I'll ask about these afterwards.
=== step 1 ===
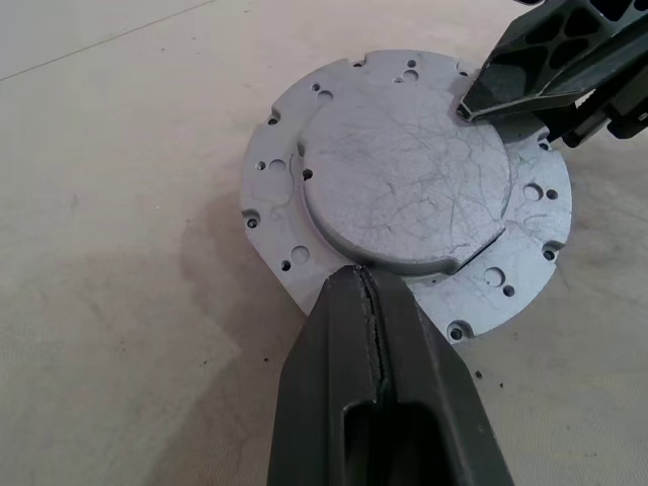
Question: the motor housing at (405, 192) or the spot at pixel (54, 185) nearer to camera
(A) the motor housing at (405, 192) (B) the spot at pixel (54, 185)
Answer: (A)

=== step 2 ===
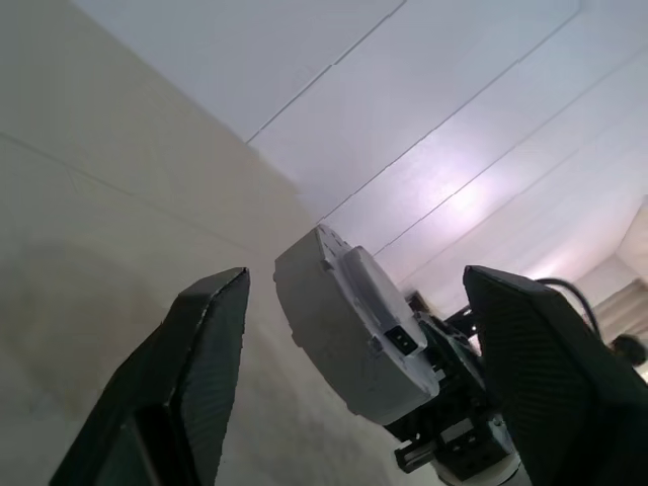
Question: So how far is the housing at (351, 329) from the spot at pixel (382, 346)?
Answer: 1.2 centimetres

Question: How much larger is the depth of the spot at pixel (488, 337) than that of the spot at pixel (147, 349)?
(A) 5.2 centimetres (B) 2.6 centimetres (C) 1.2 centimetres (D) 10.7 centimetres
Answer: (B)

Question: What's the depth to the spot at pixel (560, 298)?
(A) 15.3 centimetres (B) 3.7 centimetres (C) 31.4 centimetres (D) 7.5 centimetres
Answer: (D)

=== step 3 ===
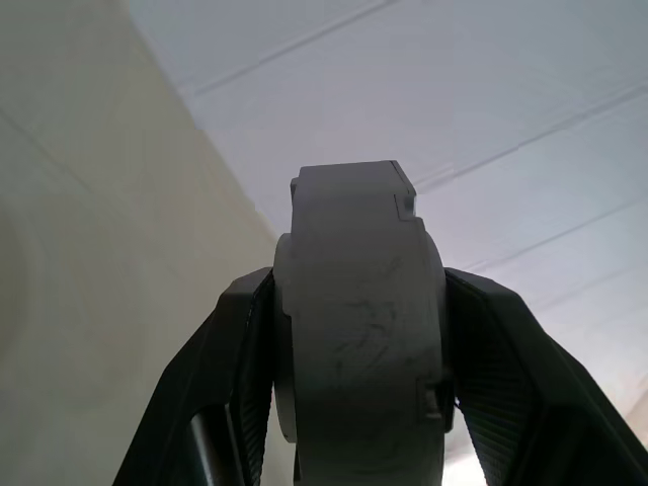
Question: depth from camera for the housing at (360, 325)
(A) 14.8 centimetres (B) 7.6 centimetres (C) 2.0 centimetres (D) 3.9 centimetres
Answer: (B)

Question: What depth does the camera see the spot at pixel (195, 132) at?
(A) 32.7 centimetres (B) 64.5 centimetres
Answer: (B)

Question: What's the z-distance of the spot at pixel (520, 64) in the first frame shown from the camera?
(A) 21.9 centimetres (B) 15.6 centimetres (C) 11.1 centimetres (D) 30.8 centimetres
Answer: (C)

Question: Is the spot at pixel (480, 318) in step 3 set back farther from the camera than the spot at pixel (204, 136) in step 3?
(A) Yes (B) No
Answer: (B)

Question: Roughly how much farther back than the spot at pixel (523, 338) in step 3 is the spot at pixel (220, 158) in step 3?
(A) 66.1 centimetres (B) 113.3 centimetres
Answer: (A)

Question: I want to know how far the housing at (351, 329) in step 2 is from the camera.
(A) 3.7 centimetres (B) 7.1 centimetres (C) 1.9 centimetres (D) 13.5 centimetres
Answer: (D)

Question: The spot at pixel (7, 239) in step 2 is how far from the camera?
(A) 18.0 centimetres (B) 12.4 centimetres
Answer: (A)

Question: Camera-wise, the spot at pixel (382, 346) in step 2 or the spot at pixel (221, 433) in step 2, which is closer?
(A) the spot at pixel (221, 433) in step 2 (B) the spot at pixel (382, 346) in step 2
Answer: (A)

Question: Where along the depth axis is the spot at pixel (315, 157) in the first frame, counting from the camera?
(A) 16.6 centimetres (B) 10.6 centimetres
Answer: (B)

